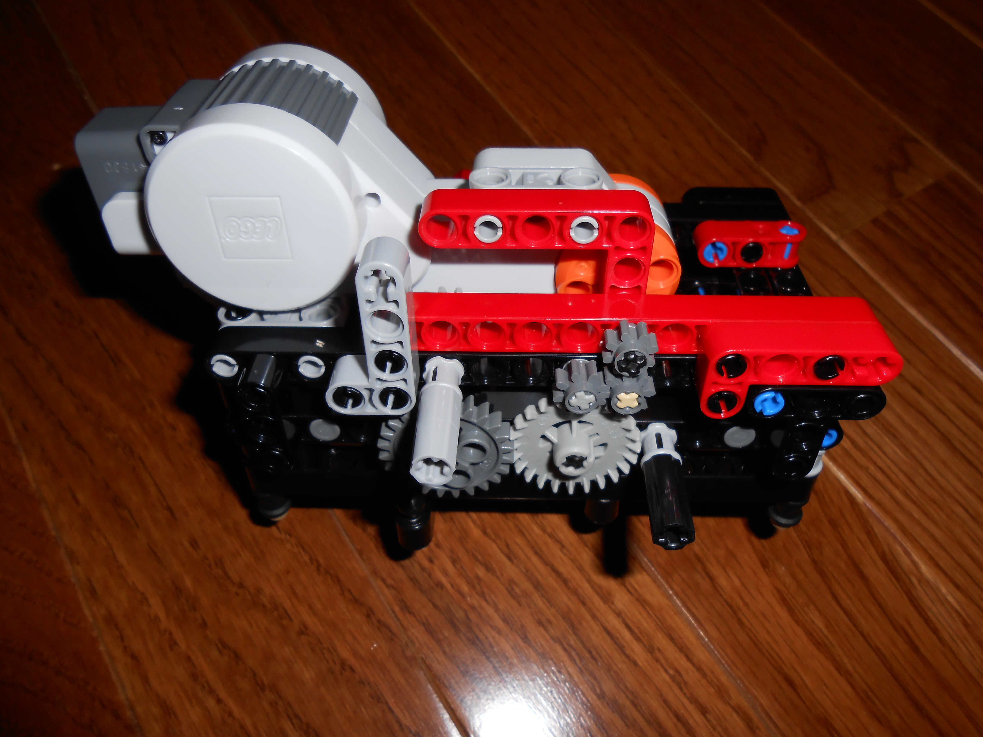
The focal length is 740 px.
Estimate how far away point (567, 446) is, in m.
0.14
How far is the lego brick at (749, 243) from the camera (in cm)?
16.5
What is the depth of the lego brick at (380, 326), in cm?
12.3
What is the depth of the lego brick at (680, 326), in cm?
13.0
